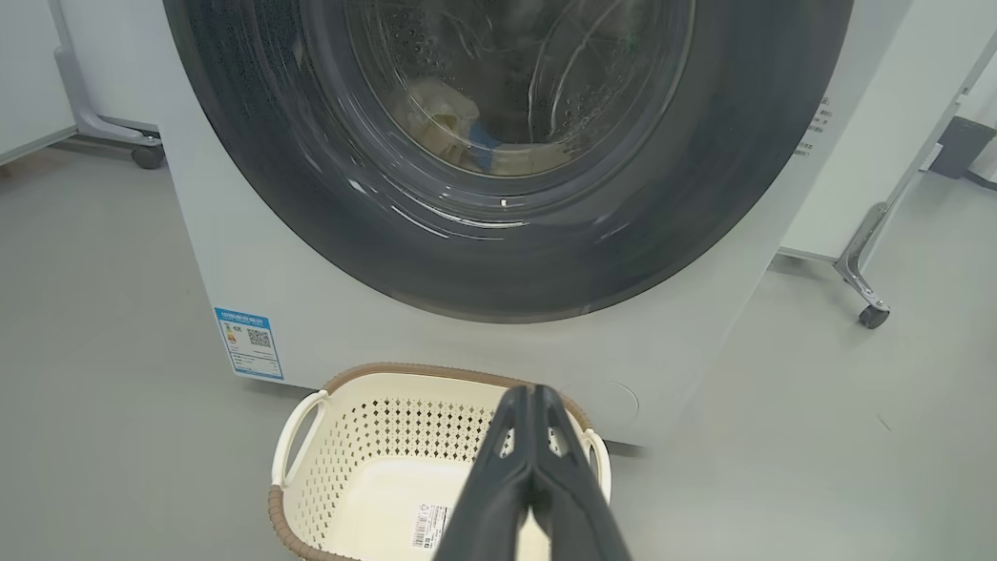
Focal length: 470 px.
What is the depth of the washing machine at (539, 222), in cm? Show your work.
Real span ≈ 59.6 cm
Edge pixels: (186, 222), (789, 222)
Apparent span = 789 − 186 = 603 px
Distance = focal length × real span / apparent span = 470 × 59.6 / 603 = 46.5 cm
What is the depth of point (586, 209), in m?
0.422
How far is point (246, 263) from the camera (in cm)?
50.1
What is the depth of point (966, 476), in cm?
74.7
